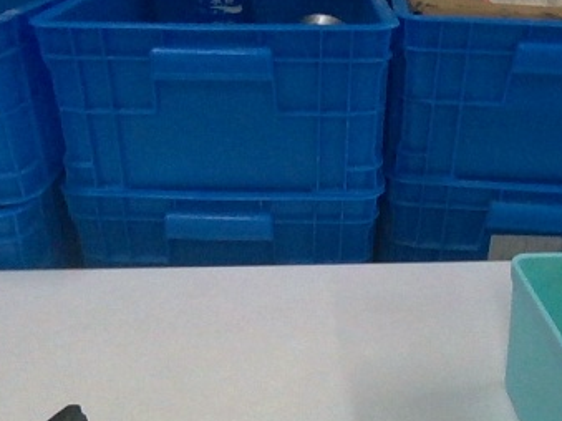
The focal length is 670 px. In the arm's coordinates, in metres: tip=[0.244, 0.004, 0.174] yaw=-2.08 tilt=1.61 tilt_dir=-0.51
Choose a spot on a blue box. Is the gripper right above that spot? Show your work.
Blue box: at (559, 396)
Going straight down, the gripper lands: below the picture
Offset right in the picture ≈ 0.129 m
Offset up in the picture ≈ 0.208 m
Picture right, in the arm's axes = (cos(yaw), sin(yaw)) = (cos(-2.08), sin(-2.08)) = (-0.487, -0.873)
Picture up, in the arm's axes = (-sin(yaw), cos(yaw)) = (0.873, -0.487)
Move = offset right · picture right + offset up · picture up = 0.129 · (-0.487, -0.873) + 0.208 · (0.873, -0.487) = (0.119, -0.214) m
Goal = tip + move = (0.244, 0.004) + (0.119, -0.214) = (0.363, -0.210) m
Length of the move = √(0.119² + (-0.214)²) = 0.245 m
Lined up (within 0.02 m)? 0.245 ≥ 0.02, so no
